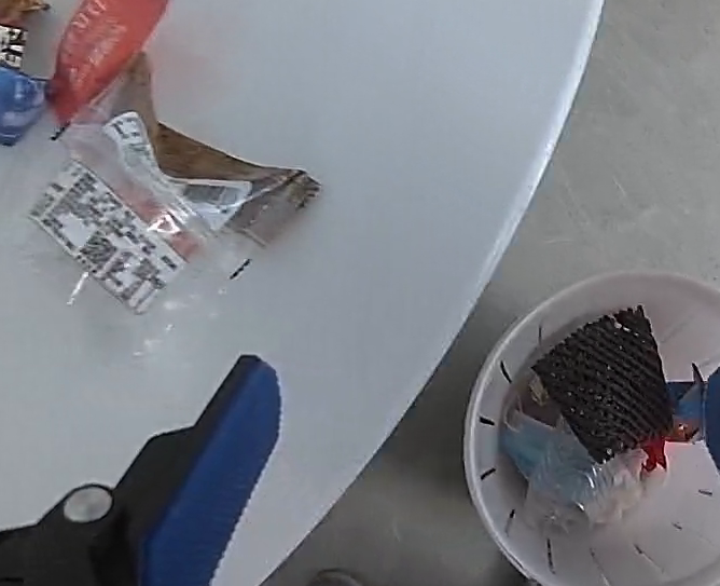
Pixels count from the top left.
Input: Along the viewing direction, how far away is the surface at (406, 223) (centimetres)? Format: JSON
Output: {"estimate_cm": 25.5}
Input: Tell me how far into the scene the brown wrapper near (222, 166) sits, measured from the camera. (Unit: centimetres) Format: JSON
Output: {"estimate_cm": 26.2}
